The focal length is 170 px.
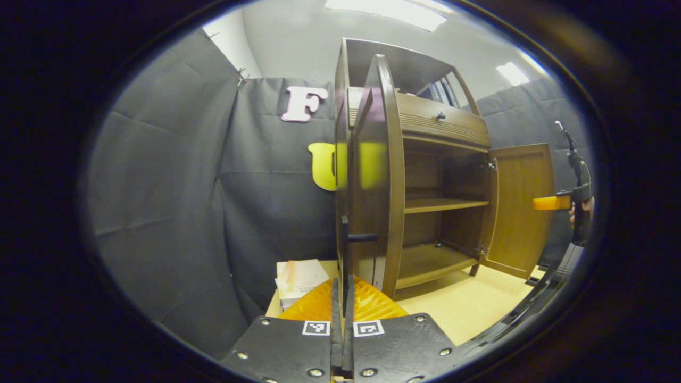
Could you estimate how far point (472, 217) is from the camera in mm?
600

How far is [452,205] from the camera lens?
0.475 m

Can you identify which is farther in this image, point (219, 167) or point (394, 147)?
point (219, 167)

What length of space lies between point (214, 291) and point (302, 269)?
1.787ft

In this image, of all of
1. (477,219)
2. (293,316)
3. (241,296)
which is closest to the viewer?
(293,316)

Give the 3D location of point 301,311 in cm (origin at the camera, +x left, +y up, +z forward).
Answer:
(2.2, -7.5, 7.2)

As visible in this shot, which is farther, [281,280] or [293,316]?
[281,280]

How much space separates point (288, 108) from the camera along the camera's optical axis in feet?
3.285

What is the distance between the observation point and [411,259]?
673 mm

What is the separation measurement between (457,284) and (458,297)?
0.360 ft

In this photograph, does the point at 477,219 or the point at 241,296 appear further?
the point at 241,296

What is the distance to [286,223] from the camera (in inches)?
37.37

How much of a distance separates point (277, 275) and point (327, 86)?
1.390 meters

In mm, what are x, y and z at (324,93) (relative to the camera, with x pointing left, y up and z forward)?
(118, 848, 1059)

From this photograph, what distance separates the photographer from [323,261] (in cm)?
87.0

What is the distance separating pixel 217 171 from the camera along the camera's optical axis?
77.8cm

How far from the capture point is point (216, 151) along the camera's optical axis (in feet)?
2.434

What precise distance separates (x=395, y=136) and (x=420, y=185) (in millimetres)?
818

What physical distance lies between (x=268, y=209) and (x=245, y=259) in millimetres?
395

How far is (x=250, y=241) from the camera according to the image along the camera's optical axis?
87.1 centimetres

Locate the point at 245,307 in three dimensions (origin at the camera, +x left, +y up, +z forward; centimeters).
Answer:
(60.5, -82.9, 72.0)

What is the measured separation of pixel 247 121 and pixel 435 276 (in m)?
1.384

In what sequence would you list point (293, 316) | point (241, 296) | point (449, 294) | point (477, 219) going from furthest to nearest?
point (241, 296) > point (477, 219) > point (449, 294) > point (293, 316)
